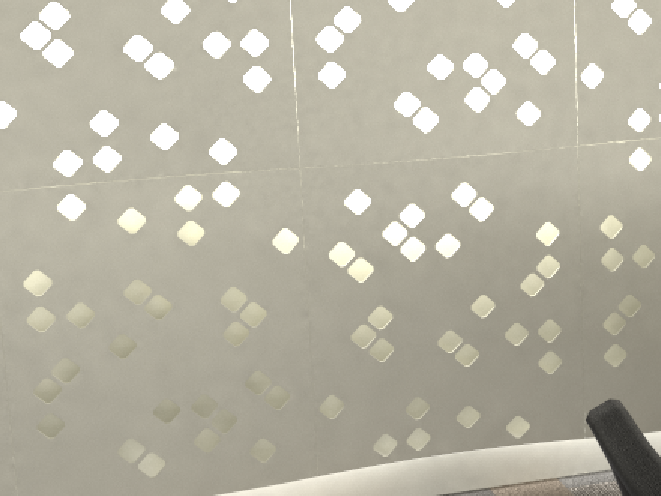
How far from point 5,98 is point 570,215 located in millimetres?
1168

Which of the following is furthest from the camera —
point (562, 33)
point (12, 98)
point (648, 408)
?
point (648, 408)

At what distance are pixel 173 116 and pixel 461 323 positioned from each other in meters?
0.74

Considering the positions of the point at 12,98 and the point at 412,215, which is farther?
the point at 412,215

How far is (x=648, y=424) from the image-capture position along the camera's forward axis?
2.93 metres

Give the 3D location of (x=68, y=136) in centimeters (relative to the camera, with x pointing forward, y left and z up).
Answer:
(260, 50, 22)

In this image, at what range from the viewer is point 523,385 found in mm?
2879

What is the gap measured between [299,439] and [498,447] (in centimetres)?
44

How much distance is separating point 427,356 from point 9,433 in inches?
33.4

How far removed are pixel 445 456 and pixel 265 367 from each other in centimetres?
48

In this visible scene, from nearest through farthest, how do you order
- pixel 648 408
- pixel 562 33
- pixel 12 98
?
pixel 12 98 → pixel 562 33 → pixel 648 408

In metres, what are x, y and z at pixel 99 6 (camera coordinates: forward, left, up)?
(2.55, 0.43, 0.46)

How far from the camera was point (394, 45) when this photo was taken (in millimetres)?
2665

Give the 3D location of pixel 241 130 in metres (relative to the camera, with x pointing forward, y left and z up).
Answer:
(2.66, 0.18, 0.23)

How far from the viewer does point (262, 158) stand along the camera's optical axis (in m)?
2.67

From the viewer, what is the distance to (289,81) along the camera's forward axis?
265cm

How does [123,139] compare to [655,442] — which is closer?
[123,139]

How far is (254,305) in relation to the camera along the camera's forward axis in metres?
2.78

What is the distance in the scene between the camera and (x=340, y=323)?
276 centimetres

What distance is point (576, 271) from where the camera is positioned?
2.84 metres

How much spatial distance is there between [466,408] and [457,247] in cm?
36

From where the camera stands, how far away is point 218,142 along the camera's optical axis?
2703 mm

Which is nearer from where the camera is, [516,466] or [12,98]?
[12,98]
